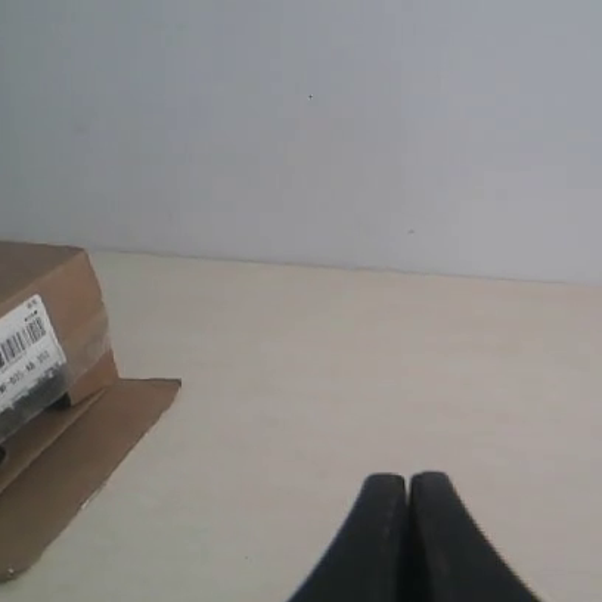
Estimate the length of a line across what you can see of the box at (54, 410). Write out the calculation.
Physical span ~ 17.7 cm
Edges: (54, 247), (54, 537)
Apparent span = 537 - 247 = 290 px
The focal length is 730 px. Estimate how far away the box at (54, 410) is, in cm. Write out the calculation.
Distance from the camera = focal length * physical span / apparent span = 730 * 17.7 / 290 = 44.6 cm
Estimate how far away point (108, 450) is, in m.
0.447
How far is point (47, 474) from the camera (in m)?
0.427
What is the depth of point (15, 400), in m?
0.402
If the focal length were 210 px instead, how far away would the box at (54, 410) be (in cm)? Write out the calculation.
Distance from the camera = focal length * physical span / apparent span = 210 * 17.7 / 290 = 12.8 cm
